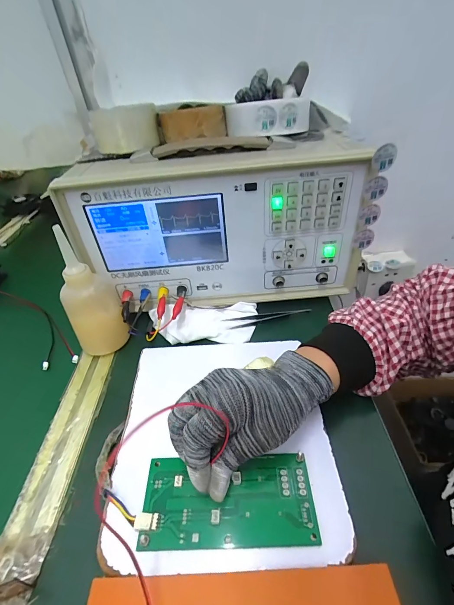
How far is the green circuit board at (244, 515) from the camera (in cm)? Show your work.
Edge pixels: (134, 523), (316, 516)
True size across the view: about 14.7 cm
Apparent size = sqrt((316 - 134)^2 + (523 - 516)^2) = 182 px
Focal length: about 300 px
Depth = focal length * true size / apparent size = 300 * 14.7 / 182 = 24.2 cm
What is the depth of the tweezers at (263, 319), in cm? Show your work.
Edge pixels: (228, 323), (310, 309)
True size across the view: about 11.3 cm
Apparent size = sqrt((310 - 228)^2 + (323 - 309)^2) = 83 px
Depth = focal length * true size / apparent size = 300 * 11.3 / 83 = 40.8 cm
